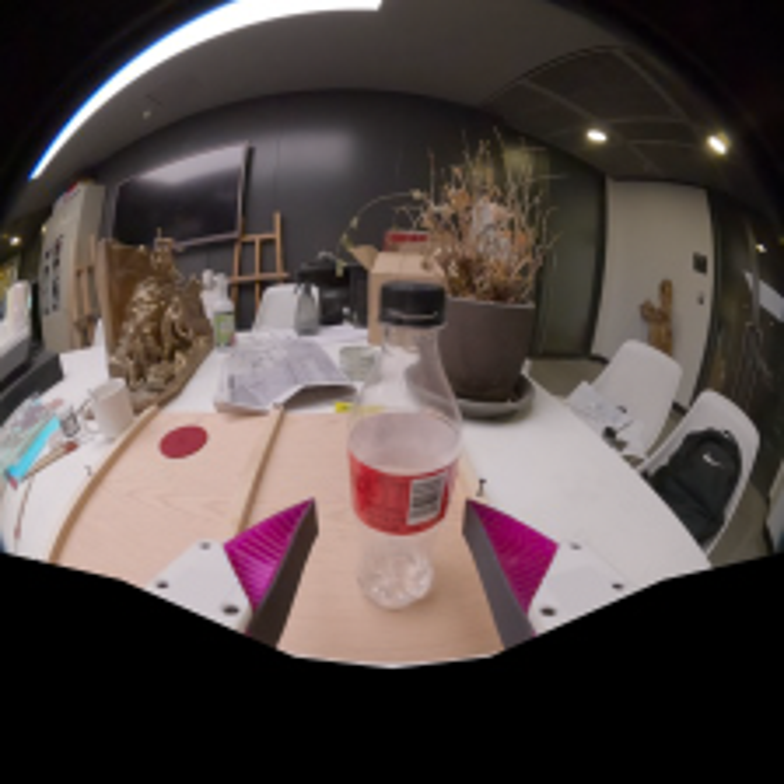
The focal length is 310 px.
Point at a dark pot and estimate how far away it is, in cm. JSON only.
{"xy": [484, 348], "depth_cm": 48.1}
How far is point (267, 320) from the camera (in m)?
1.756
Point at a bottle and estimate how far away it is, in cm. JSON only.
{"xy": [404, 425], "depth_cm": 14.1}
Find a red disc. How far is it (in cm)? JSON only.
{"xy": [183, 442], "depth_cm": 38.9}
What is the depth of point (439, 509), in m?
0.165
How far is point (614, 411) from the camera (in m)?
1.038
